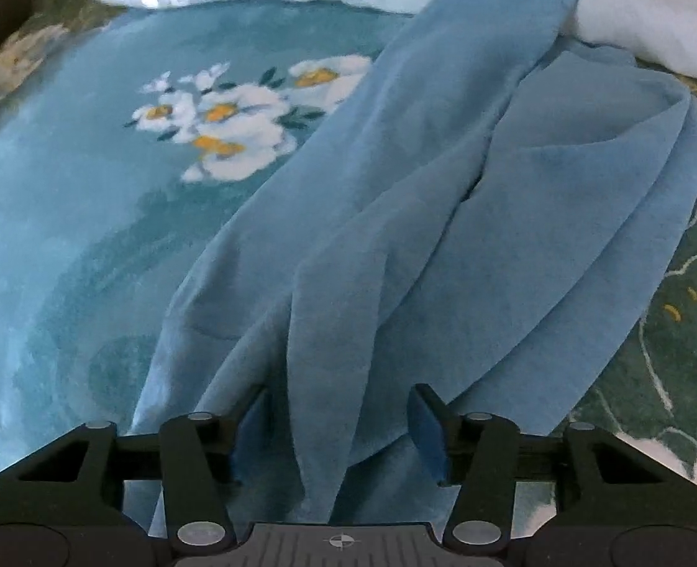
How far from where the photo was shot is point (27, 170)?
1.114 feet

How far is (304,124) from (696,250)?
0.828ft

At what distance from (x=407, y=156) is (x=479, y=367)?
124mm

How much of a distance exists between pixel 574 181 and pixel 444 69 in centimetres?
11.8

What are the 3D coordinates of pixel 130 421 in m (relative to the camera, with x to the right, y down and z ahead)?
(-0.108, 0.068, 0.207)

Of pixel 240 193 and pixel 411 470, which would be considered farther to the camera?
pixel 240 193

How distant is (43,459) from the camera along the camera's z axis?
0.07 meters

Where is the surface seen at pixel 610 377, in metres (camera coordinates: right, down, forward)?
(0.116, 0.041, 0.180)

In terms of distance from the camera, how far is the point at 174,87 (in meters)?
0.35

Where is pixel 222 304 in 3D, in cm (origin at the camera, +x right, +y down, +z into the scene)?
(-5.2, 0.8, 18.8)

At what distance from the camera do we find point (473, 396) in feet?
0.51

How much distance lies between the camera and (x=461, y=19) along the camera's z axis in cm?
27.9

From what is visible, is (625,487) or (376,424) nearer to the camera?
(625,487)

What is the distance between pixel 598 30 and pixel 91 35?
0.56 meters

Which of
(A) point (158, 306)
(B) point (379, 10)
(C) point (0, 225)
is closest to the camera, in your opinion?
(A) point (158, 306)

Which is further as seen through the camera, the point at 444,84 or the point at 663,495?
the point at 444,84

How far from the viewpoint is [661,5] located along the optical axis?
0.821 feet

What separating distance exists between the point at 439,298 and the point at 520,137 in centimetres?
10.7

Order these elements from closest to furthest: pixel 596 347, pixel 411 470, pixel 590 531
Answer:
pixel 590 531 < pixel 411 470 < pixel 596 347

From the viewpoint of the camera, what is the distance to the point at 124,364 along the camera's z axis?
224mm

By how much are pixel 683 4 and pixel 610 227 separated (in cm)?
25.4

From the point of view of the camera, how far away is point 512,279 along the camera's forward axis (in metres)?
0.16

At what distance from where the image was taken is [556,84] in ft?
0.81
